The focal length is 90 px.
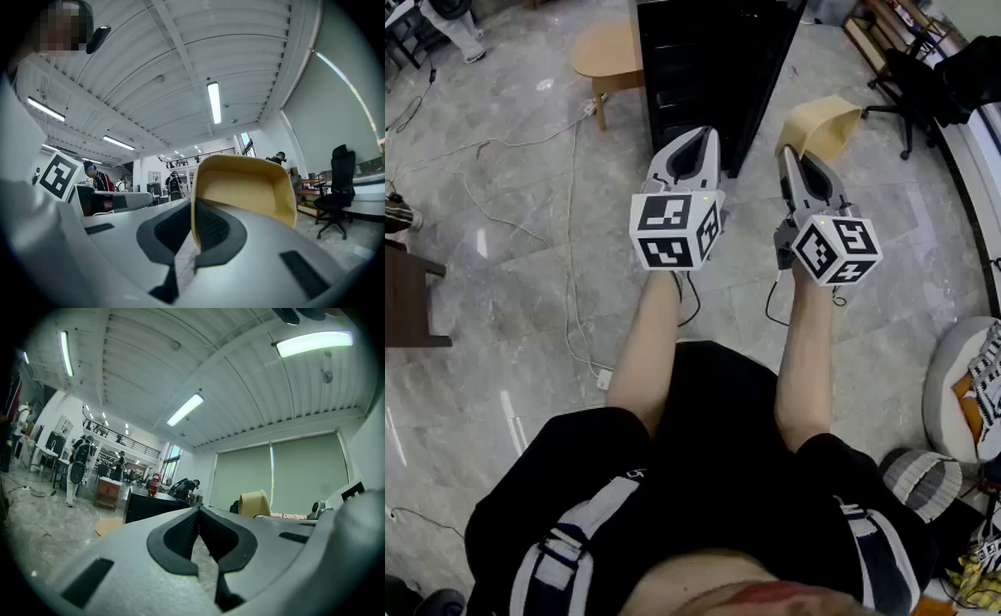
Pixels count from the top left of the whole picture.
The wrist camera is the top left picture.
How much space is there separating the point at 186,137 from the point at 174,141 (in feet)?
1.71

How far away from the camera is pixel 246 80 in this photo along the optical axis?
54.65 inches

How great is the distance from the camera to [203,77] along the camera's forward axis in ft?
4.31

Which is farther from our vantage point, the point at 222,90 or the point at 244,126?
the point at 244,126

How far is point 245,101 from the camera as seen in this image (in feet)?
6.34

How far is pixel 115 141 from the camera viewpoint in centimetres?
217.0

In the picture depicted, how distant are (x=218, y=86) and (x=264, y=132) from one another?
97.35 inches

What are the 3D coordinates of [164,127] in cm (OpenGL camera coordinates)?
(-87.3, 78.0, -254.0)

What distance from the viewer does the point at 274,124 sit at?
6.525 ft

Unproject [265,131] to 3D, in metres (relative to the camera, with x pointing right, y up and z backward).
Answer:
(2.385, 0.739, -2.496)

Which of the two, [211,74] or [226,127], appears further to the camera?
[226,127]

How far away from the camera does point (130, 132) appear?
2491mm

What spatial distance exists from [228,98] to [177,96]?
1.17 meters

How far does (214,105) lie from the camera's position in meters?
1.67

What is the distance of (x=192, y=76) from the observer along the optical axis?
1.24 metres

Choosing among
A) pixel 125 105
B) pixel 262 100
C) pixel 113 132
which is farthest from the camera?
pixel 113 132

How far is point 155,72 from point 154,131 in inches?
69.69
